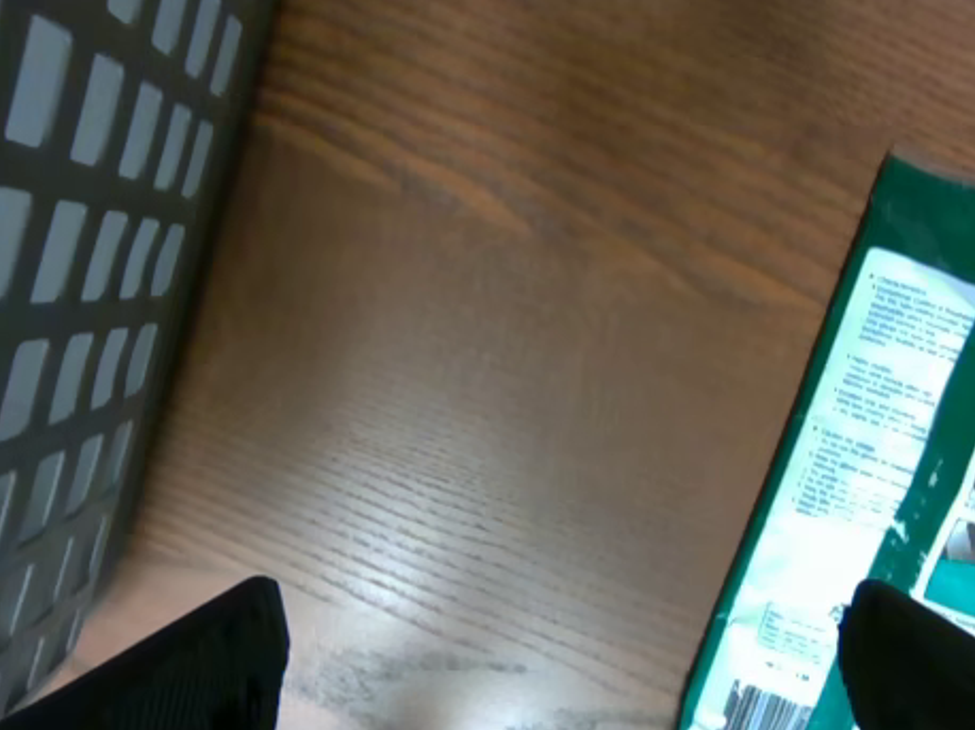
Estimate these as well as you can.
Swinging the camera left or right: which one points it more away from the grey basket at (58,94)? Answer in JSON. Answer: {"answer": "right"}
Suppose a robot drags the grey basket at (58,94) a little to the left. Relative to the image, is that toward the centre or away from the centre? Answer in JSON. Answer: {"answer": "away from the centre"}
